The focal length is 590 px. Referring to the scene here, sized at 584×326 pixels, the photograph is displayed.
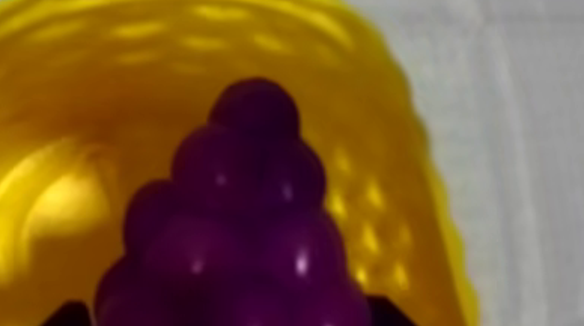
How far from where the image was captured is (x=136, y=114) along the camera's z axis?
0.775 feet

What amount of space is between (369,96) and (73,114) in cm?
11.8

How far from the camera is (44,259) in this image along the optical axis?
0.745 feet

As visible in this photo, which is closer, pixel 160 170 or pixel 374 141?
pixel 374 141

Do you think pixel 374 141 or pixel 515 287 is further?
pixel 515 287

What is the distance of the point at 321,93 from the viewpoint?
19.9 cm

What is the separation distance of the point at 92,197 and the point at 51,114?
40 millimetres

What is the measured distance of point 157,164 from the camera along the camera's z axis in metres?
0.24

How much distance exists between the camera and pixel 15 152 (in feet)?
0.72

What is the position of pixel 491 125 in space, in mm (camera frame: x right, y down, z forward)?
(101, -20, 285)

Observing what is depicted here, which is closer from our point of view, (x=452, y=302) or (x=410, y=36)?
(x=452, y=302)

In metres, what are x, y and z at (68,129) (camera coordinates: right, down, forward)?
(-0.092, -0.014, 0.229)

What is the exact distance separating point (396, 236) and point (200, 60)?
93mm

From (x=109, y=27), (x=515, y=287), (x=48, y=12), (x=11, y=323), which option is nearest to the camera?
(x=48, y=12)

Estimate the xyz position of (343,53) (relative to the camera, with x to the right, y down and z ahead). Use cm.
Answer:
(1.6, -3.3, 17.6)

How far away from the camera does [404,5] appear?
0.922 feet

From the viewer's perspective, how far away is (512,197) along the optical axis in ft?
0.93

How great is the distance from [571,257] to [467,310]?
162 mm

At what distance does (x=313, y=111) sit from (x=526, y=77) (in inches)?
5.91

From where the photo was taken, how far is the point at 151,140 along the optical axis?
24.2 cm

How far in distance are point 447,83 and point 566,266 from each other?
0.12 metres

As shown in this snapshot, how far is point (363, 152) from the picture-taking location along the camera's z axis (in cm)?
19.1

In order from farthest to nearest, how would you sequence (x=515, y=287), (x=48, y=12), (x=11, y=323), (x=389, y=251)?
(x=515, y=287)
(x=11, y=323)
(x=389, y=251)
(x=48, y=12)
